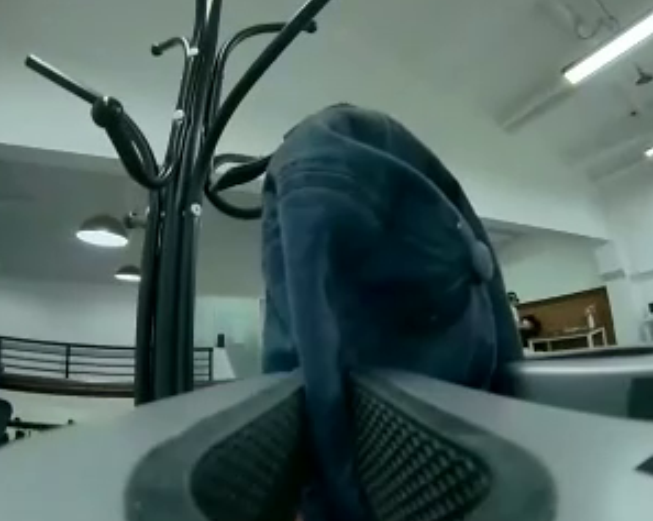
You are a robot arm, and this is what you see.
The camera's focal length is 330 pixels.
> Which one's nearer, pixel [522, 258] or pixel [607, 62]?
Pixel [607, 62].
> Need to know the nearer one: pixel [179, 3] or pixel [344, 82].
Pixel [179, 3].
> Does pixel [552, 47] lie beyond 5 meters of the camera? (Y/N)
N.
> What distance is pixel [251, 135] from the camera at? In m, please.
2.04 meters.
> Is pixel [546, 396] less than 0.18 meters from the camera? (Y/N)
Y.
